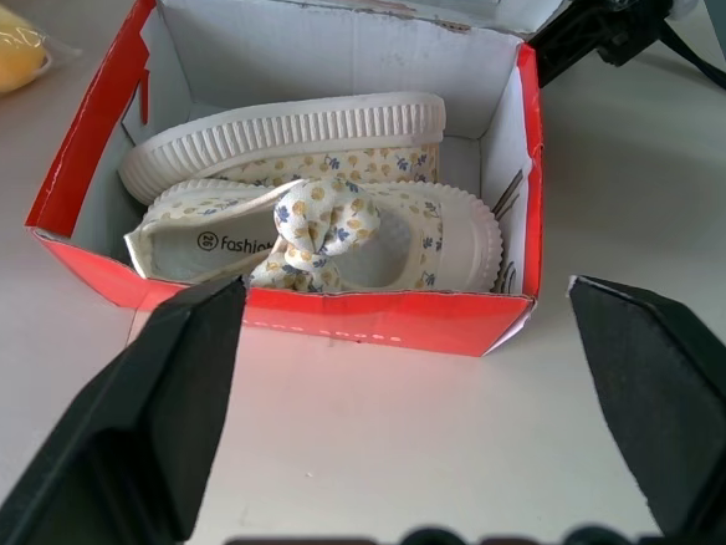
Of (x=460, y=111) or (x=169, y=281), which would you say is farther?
(x=460, y=111)

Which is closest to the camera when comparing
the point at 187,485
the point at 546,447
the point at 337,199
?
the point at 187,485

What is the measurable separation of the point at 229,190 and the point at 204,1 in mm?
96

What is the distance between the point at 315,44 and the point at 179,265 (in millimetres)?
128

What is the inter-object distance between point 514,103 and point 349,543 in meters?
0.227

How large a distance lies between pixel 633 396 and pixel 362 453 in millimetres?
156

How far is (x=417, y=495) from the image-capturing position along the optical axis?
210 mm

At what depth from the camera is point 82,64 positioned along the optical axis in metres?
0.298

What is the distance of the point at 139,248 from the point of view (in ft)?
0.616

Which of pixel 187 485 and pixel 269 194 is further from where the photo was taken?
pixel 269 194

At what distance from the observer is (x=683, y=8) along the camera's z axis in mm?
254

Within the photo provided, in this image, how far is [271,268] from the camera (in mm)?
190

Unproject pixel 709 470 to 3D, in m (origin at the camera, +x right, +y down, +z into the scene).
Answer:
(0.045, 0.026, 0.063)

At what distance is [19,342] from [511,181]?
240 mm

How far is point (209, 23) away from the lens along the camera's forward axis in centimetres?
23.8

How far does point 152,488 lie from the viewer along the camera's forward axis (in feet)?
0.211

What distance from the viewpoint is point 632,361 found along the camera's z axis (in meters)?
0.079

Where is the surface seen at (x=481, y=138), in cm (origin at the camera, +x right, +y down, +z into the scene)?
(6.9, -7.8, 28.5)

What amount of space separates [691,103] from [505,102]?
0.518ft

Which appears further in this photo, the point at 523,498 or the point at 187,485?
the point at 523,498

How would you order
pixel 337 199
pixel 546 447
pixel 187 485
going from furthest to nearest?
pixel 546 447, pixel 337 199, pixel 187 485

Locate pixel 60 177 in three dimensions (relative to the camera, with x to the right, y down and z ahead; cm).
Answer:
(-11.7, -3.7, 18.9)

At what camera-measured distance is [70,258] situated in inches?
7.52
